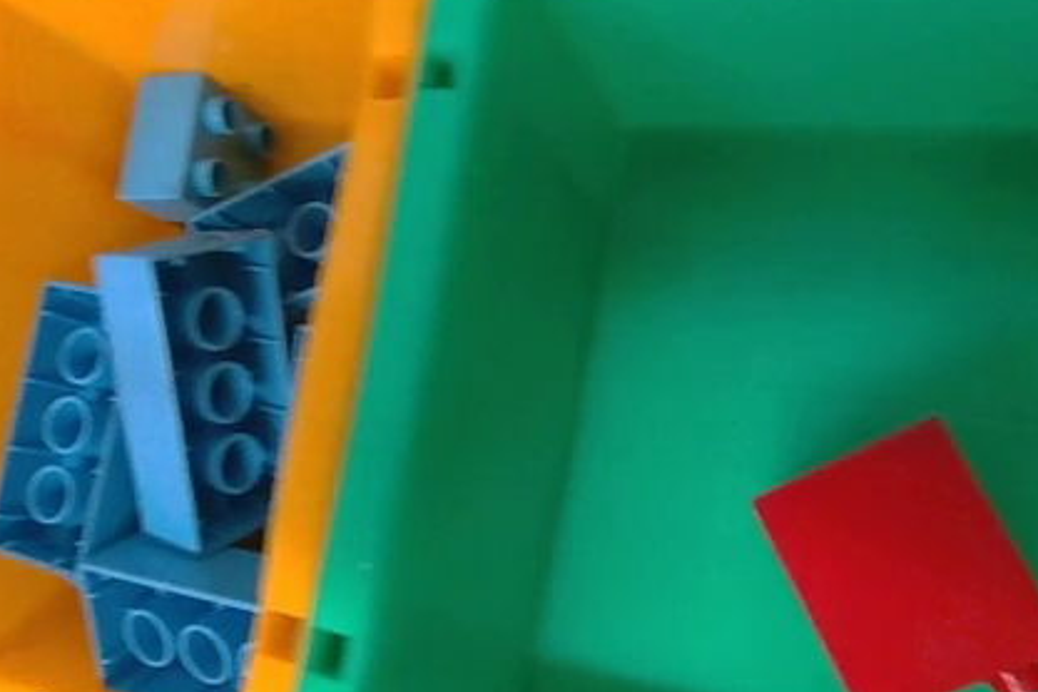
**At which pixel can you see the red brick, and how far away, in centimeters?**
[907, 563], 15 cm

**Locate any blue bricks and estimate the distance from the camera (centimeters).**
[175, 444], 20 cm

